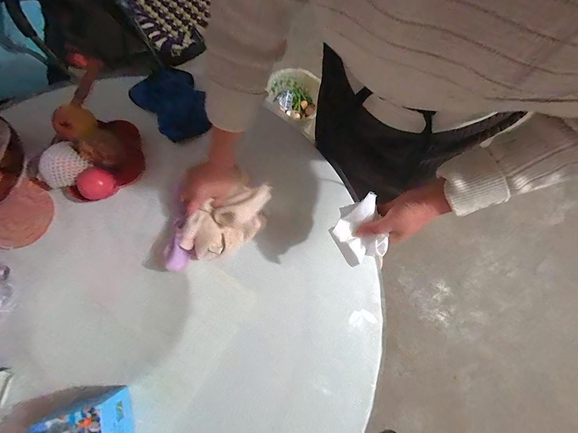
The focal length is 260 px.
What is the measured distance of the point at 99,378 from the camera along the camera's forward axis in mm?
517

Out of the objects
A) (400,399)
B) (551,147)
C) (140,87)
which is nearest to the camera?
(551,147)

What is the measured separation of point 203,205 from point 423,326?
3.520 feet

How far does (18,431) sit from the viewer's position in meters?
0.482

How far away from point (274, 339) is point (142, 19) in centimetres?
120.7

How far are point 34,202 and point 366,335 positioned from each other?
79.4 cm

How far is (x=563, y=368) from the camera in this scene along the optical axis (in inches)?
43.81

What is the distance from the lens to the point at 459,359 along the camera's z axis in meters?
1.079

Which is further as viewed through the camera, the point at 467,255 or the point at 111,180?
the point at 467,255

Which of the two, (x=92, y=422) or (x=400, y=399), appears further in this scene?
(x=400, y=399)

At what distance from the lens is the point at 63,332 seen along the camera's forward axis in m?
0.538

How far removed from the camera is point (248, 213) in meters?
0.545

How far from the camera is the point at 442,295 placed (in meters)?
1.157

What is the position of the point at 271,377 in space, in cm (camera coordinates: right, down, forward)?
(-3.5, 32.7, 53.7)

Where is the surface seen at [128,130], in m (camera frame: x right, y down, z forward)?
(-0.377, -0.201, 0.624)

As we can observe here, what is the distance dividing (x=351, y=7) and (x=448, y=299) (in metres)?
1.258

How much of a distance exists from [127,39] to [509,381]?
244.0cm

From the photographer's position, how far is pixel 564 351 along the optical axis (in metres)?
1.119

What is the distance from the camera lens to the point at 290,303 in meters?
0.591

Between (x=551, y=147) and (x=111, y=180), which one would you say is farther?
(x=111, y=180)

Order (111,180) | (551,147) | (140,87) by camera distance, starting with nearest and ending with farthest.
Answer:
(551,147) < (111,180) < (140,87)

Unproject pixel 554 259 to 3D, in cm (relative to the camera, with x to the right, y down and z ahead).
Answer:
(125.4, 20.2, 121.2)

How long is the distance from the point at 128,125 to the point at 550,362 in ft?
5.924
